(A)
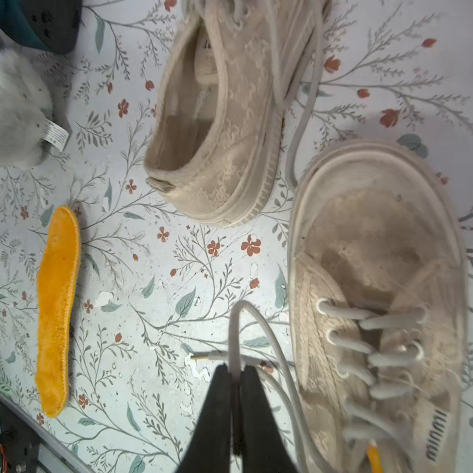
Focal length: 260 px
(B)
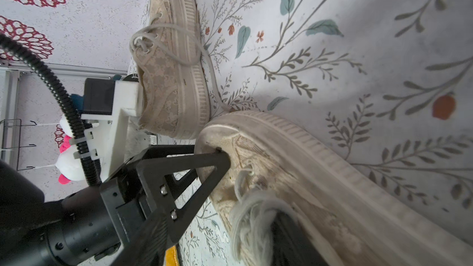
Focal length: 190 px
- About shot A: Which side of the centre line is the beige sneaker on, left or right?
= right
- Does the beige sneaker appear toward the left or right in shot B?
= left
